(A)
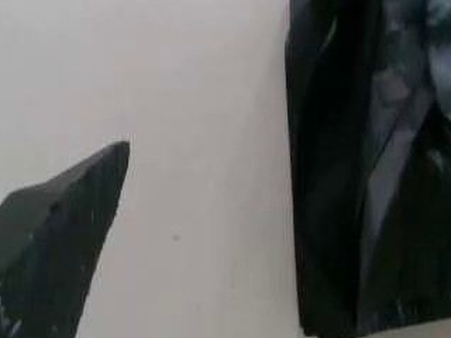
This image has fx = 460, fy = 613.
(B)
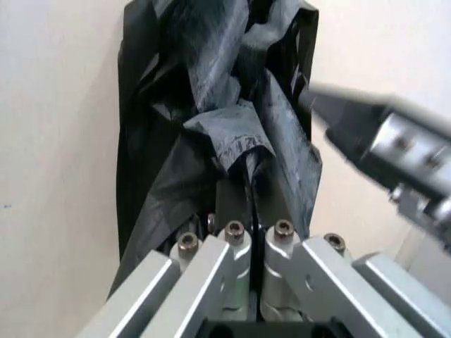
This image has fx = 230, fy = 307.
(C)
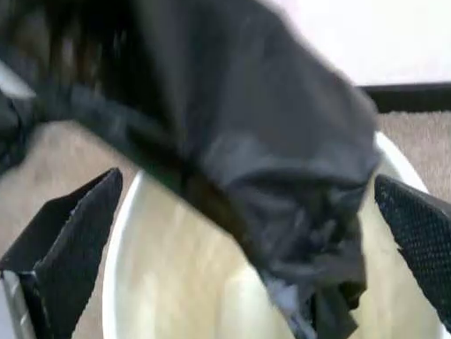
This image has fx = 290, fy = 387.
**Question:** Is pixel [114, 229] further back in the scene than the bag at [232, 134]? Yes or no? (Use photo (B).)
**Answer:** Yes

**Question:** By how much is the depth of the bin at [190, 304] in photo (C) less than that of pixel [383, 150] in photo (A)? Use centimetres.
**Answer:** 10.8 centimetres

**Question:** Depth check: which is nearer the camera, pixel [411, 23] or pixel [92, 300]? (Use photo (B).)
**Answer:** Pixel [92, 300]

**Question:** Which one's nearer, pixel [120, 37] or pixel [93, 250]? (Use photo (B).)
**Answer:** Pixel [120, 37]

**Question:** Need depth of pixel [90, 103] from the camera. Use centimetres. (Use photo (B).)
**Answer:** 29.2 centimetres

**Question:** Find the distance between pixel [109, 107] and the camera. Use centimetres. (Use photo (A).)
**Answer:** 52.9 centimetres

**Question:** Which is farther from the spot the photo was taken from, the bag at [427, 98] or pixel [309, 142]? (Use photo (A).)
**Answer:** Pixel [309, 142]

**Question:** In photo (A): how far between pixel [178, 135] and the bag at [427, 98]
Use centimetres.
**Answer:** 27.3 centimetres

